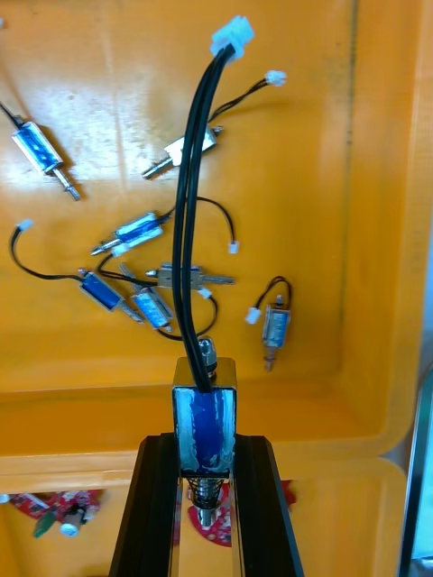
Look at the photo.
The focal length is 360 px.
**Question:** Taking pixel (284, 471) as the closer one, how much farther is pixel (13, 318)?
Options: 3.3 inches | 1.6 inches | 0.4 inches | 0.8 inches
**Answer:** 1.6 inches

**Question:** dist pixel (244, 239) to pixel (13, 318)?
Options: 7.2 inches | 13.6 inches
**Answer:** 7.2 inches

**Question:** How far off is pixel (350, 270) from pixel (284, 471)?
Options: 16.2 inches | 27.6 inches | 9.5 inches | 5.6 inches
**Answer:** 5.6 inches

